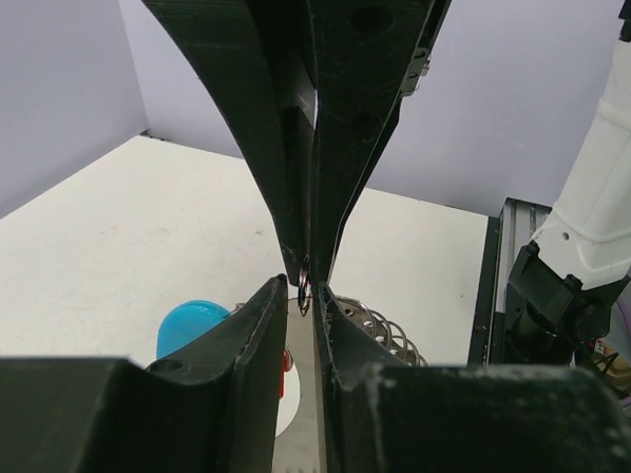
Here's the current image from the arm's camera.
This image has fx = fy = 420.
**checking depth order, pixel <484, 57> or pixel <346, 129> nearer the camera? Use a full sentence.**
Depth-wise, of pixel <484, 57> and pixel <346, 129>, the nearer is pixel <346, 129>.

**Looking at this photo, is pixel <442, 253> farther from the camera than pixel <453, 311>?**
yes

**How far off is pixel <392, 280> from whoever took this picture (centimetres)? Use a full sentence.**
Seen from the camera, pixel <392, 280> lies at a depth of 55.3 cm.

**I need the actual distance from pixel <392, 280> to pixel <539, 103>, not the on-screen one. Answer in centimetres. Use a full sentence.**
In the real scene, pixel <392, 280> and pixel <539, 103> are separated by 33.1 cm, point to point.

**From the camera, how far is pixel <157, 257> (centimetres)? Use a full sentence.**
Pixel <157, 257> is at a depth of 57.8 cm.

**Judge whether pixel <539, 103> lies more than 40 cm away from the camera.**
yes

